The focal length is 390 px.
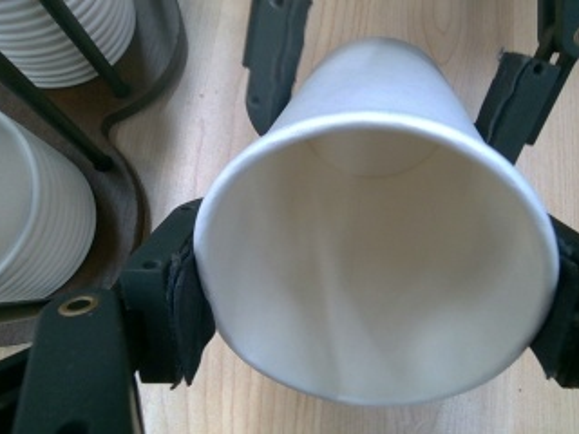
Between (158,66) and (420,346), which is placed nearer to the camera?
(420,346)

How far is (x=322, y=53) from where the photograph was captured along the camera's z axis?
0.726 ft

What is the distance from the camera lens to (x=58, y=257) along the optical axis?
0.159m

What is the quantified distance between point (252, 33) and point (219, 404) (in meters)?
0.158

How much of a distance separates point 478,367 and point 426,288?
0.079 ft

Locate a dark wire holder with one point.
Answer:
(132, 181)

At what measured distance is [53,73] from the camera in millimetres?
183

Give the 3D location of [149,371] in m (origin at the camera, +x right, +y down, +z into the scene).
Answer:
(-0.025, 0.028, 0.072)

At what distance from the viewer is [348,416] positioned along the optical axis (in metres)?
0.185

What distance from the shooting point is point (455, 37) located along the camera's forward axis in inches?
9.04

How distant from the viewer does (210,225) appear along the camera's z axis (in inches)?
2.87

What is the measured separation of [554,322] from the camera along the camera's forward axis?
0.065m

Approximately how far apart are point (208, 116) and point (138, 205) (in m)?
0.059

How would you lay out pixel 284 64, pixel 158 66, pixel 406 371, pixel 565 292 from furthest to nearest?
pixel 158 66
pixel 284 64
pixel 406 371
pixel 565 292

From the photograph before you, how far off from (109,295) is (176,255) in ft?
0.040

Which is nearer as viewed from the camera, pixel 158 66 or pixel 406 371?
pixel 406 371

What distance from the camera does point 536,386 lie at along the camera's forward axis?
0.194 meters

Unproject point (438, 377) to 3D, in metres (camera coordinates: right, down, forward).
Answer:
(0.032, 0.034, 0.081)
